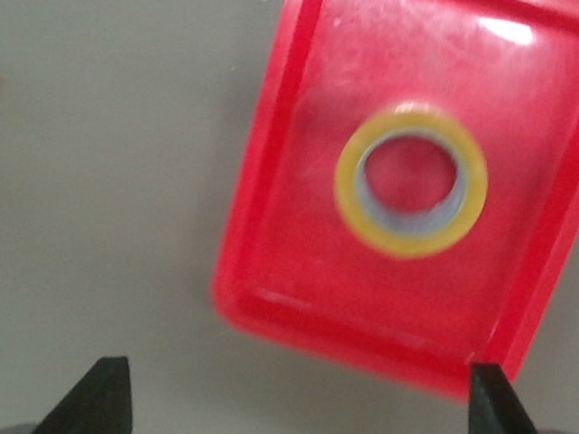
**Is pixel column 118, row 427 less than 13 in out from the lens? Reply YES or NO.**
YES

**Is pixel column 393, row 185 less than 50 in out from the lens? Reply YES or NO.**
YES

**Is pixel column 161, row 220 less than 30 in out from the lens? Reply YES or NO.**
YES

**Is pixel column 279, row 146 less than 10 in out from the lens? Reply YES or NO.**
NO

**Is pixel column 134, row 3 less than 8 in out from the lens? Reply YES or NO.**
NO

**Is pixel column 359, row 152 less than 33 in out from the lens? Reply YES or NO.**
YES

